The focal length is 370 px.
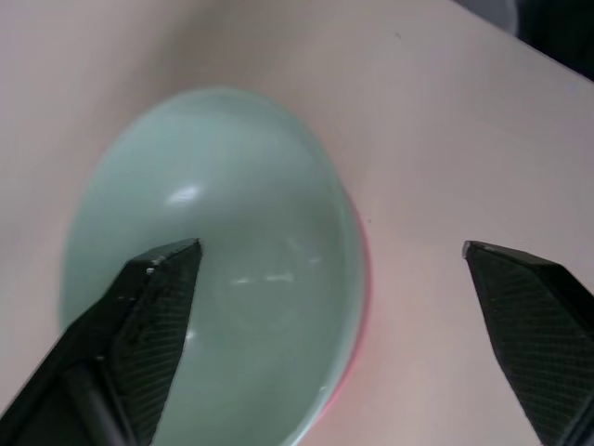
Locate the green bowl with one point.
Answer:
[214, 270]

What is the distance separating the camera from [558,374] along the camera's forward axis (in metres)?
0.065

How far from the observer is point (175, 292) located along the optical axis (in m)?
0.081

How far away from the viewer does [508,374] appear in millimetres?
81

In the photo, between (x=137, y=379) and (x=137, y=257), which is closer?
(x=137, y=379)

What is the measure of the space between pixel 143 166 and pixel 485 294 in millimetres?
128

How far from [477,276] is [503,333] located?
0.052 feet

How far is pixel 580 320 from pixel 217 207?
13.3cm

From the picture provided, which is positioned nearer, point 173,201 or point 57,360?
point 57,360

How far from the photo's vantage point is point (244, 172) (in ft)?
0.513

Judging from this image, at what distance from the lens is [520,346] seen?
7.6cm

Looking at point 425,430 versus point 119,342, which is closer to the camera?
point 119,342

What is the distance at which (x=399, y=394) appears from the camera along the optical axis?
13.9 cm

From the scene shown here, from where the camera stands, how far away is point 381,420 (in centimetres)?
13.8

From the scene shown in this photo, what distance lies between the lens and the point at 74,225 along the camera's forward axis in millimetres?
142

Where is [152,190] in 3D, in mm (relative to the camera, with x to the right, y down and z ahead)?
(-60, -14, 152)

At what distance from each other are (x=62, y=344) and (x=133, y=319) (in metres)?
0.011

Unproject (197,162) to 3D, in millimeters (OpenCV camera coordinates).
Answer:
(-41, -26, 152)
